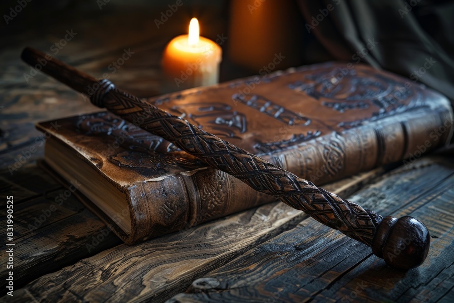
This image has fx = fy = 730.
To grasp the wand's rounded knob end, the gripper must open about 3.2 centimetres.
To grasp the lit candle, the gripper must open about 5.4 centimetres.
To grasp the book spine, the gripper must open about 3.4 centimetres.
